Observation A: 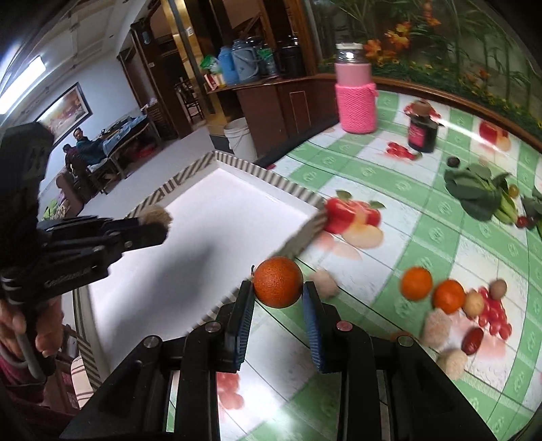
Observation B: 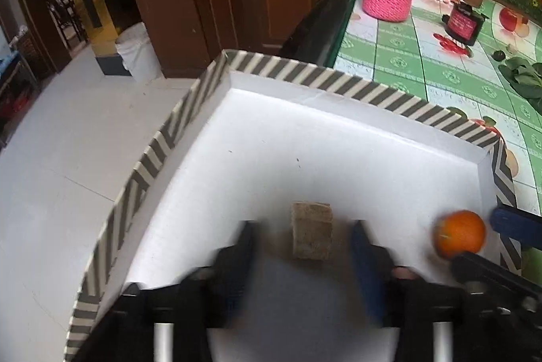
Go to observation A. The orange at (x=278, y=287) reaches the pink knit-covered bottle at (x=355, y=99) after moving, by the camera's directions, 14.1 cm to the right, 27.1 cm up and 18.3 cm forward.
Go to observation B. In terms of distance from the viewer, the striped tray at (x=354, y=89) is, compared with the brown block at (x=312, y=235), farther.
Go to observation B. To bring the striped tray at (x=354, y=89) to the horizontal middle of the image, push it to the left.
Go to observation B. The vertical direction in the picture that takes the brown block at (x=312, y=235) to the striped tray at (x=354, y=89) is up.
